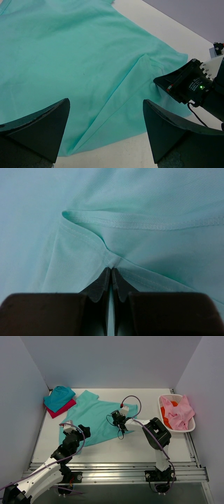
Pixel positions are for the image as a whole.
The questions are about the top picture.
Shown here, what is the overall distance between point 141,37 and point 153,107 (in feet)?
1.275

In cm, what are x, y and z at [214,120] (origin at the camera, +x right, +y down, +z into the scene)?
(37.7, 12.9, 49.5)

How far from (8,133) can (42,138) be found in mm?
33

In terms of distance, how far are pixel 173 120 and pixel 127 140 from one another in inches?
9.48

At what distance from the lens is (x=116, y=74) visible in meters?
0.351

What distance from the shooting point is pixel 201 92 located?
272 mm

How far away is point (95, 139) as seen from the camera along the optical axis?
0.884ft

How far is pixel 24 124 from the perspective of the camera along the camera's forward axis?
78 mm

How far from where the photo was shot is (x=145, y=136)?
33.1cm

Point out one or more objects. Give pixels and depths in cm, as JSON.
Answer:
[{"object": "mint-green t-shirt", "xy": [77, 59], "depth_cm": 31.5}]

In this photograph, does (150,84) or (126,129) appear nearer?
(126,129)

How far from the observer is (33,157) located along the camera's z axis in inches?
3.19

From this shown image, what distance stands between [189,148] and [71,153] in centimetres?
22.9

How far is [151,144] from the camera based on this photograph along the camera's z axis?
0.382 feet

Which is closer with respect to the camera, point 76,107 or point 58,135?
point 58,135

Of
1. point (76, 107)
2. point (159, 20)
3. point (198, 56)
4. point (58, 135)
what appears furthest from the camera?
point (198, 56)

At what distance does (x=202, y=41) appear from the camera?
69.7cm

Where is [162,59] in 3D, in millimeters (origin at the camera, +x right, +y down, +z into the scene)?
(175, -90, 469)
